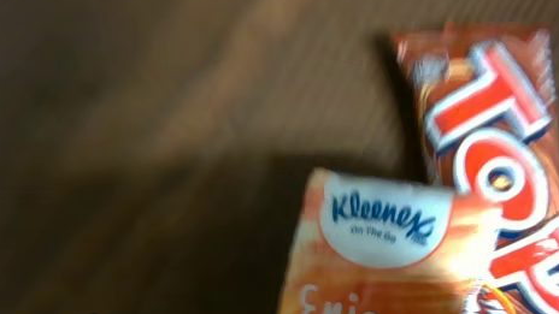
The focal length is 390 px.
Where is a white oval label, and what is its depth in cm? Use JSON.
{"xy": [383, 217], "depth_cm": 10.4}
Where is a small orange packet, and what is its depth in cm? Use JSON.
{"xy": [396, 237], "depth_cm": 10.1}
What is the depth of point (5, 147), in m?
0.141
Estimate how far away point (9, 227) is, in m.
0.139
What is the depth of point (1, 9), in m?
0.144
